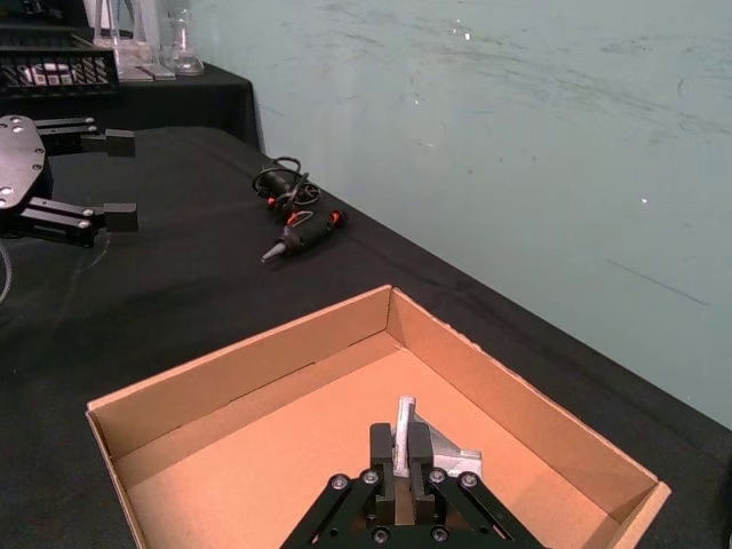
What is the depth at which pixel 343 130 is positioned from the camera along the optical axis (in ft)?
3.192

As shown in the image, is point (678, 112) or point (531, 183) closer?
point (678, 112)

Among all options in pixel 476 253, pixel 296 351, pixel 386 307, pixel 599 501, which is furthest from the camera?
pixel 476 253

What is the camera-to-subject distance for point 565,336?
0.369 m

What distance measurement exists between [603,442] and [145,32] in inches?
51.50

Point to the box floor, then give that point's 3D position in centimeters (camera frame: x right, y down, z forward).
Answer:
(252, 469), at (-6.1, 10.4, 24.1)

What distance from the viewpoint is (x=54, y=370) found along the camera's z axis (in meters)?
0.287

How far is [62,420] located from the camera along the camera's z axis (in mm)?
256

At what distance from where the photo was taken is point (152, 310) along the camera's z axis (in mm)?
348

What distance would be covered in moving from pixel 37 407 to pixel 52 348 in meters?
0.053

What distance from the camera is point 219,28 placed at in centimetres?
127.0

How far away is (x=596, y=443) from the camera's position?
0.237 metres

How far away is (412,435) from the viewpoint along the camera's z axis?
148mm

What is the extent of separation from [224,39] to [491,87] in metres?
0.923

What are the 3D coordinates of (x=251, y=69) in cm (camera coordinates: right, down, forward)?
(-30.5, -55.4, 120.1)

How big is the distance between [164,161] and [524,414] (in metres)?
0.557

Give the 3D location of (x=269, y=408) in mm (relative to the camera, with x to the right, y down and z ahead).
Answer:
(-59, 82, 277)

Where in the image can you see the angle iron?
(429, 453)

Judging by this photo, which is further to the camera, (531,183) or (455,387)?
(531,183)
